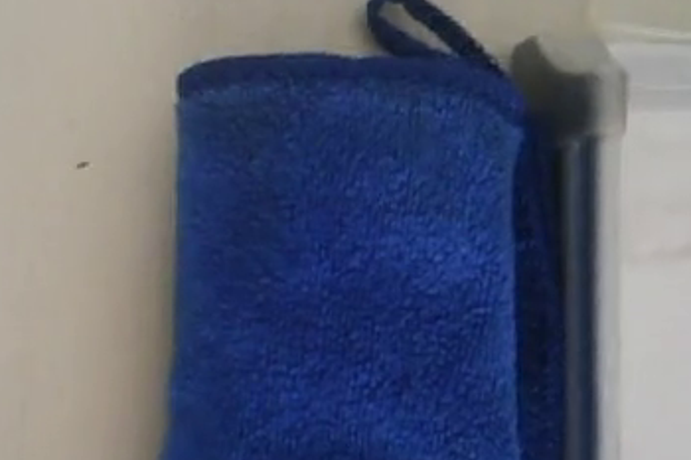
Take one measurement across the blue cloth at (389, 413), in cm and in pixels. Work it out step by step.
True span: about 7.7 cm
Endpoints: (169, 400), (561, 424)
Apparent span = sqrt((561 - 169)^2 + (424 - 400)^2) = 393 px
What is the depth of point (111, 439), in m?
0.197
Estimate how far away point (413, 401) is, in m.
0.165
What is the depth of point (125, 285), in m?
0.198
